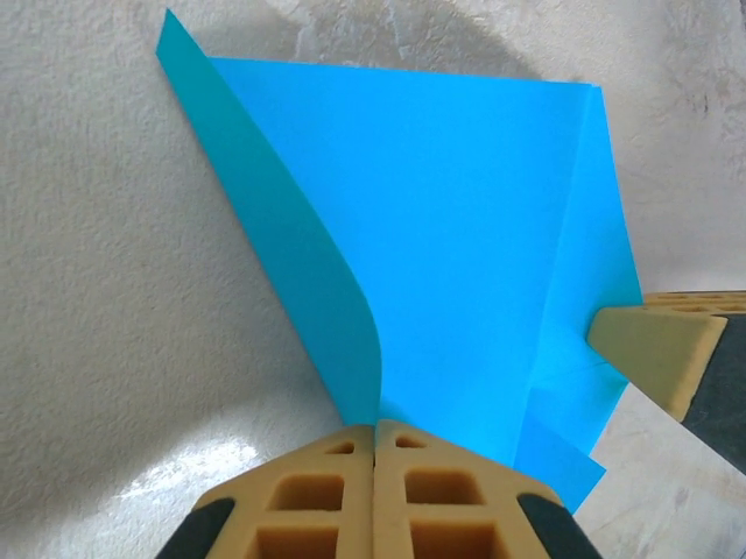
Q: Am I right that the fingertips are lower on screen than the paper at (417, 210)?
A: Yes.
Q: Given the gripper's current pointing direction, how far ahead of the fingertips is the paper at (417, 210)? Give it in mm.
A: 51
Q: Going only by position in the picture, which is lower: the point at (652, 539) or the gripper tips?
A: The point at (652, 539).
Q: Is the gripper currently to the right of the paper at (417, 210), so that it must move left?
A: No.
